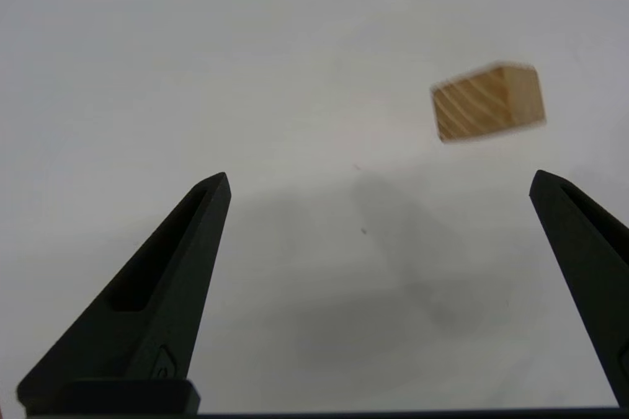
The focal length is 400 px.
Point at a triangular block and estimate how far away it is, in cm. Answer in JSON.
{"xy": [488, 101], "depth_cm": 16.4}
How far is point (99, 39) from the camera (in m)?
0.184
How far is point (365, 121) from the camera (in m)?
0.184
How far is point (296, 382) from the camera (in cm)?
19.0
